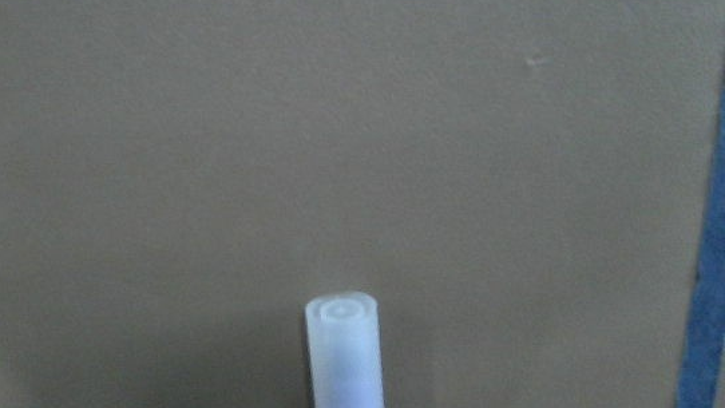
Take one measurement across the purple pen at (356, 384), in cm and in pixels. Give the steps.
Physical span ≈ 1.5 cm
Endpoints: (313, 388), (380, 382)
Span in the image = sqrt((380 - 313)^2 + (388 - 382)^2) = 67 px
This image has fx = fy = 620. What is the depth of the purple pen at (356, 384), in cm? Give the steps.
Depth = focal length * physical span / span in the image = 620 * 1.5 / 67 = 13.9 cm
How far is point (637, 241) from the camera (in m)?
0.140
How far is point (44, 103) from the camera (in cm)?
13.2
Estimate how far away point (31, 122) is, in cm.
13.3
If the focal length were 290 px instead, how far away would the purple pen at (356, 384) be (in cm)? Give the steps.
Depth = focal length * physical span / span in the image = 290 * 1.5 / 67 = 6.5 cm
